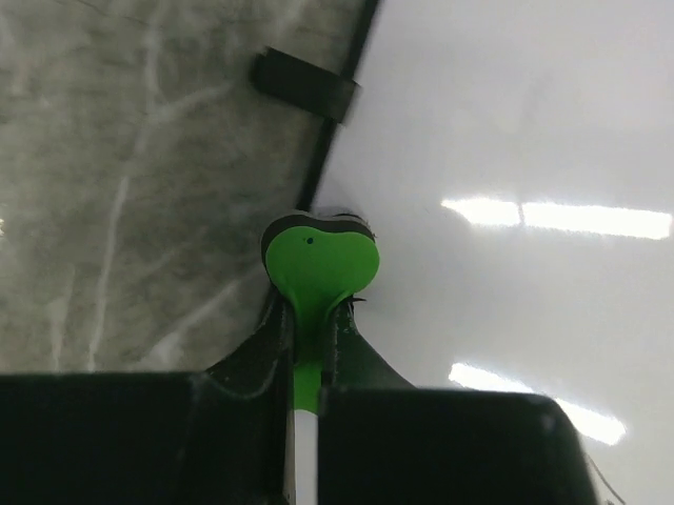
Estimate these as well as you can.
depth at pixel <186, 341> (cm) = 18
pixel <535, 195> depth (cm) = 15
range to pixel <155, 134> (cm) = 14
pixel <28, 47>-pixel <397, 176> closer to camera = pixel <28, 47>
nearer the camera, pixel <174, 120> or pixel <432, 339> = pixel <174, 120>
